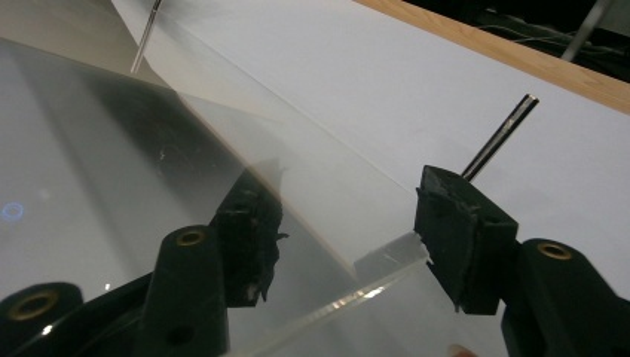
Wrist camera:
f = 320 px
Let me know the depth of pixel (293, 69). Roughly is fine. Write numbers in words. -> twenty-six centimetres
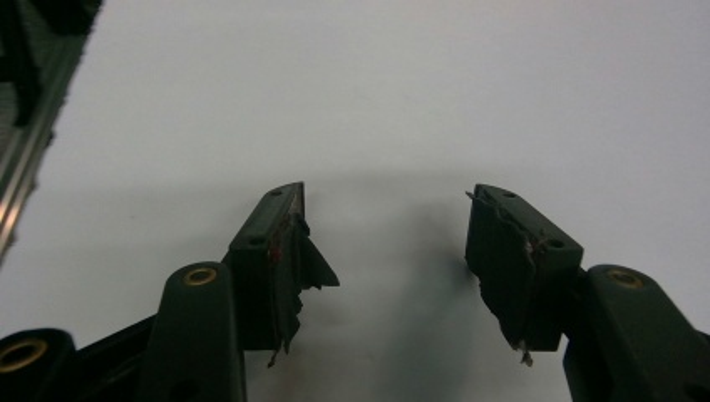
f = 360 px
Let me know the depth of pixel (596, 329). Roughly is fine. Write numbers in words. -> six centimetres
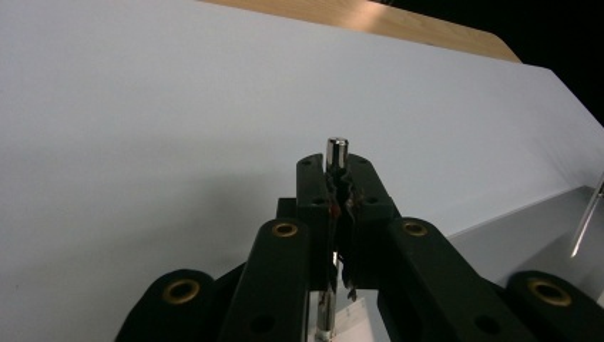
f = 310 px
Let me know the depth of pixel (53, 42). Roughly is fine. Write numbers in words. -> thirteen centimetres
